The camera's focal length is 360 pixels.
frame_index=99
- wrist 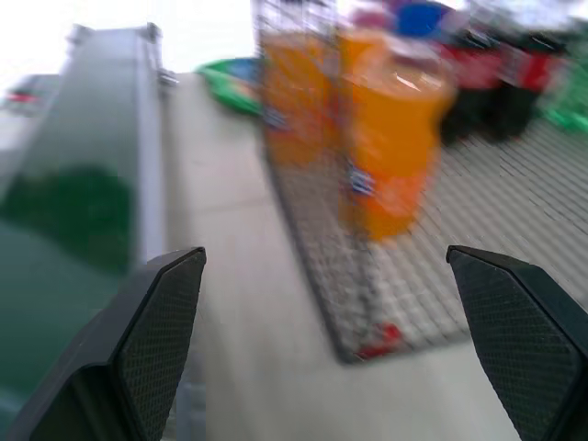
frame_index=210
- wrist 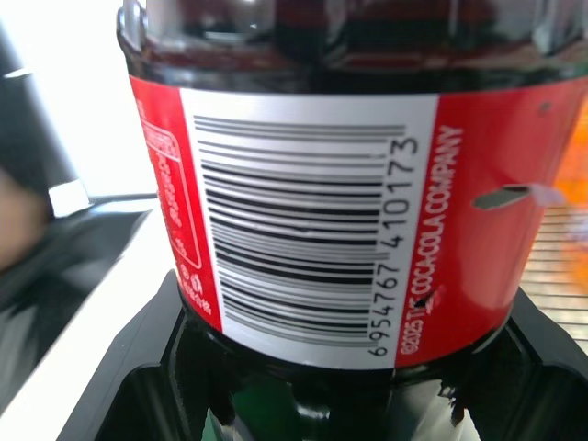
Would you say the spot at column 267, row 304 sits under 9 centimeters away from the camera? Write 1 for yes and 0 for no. 1
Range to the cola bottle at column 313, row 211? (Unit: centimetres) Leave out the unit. 4.9
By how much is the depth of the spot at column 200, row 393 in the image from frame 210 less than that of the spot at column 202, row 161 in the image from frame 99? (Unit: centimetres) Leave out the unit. 31.8
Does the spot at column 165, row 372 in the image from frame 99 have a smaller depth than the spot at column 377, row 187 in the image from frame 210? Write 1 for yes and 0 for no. 0
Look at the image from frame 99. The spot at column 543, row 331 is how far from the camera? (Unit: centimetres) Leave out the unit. 6.5
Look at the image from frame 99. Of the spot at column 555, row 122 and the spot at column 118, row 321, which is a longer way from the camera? spot at column 555, row 122
